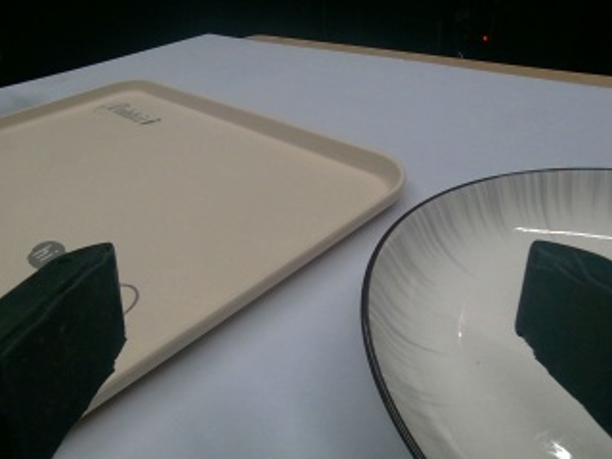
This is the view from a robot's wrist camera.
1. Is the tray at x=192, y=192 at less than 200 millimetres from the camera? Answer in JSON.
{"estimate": false}
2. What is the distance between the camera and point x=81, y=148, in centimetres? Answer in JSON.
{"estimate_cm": 33.2}
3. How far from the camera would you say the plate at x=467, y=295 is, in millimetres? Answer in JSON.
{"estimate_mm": 169}
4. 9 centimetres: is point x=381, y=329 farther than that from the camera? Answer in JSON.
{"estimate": true}
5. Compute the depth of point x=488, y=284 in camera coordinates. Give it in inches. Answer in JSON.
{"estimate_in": 6.8}
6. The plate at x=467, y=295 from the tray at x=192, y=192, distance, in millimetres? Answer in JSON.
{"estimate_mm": 170}
